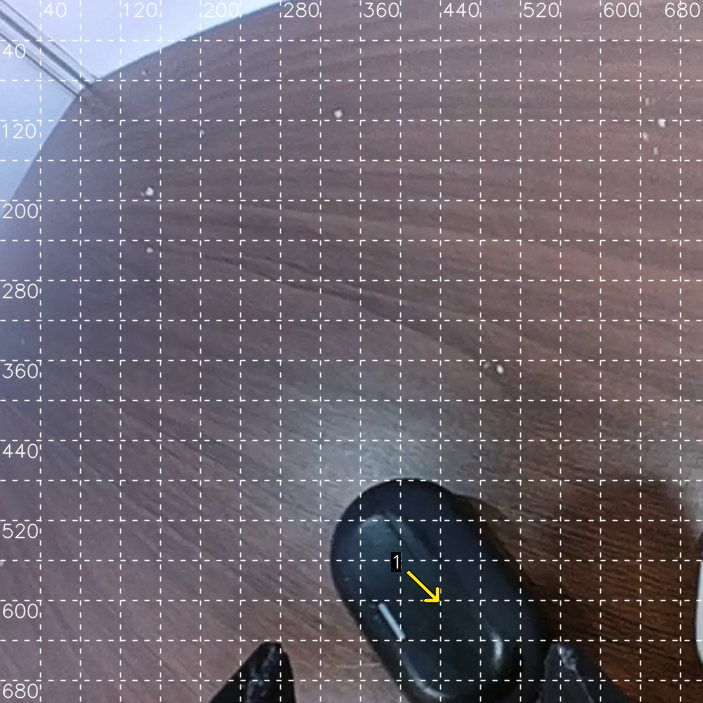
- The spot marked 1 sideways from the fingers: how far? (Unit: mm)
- Right by 5 mm.
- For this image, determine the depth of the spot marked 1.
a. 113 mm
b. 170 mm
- a. 113 mm
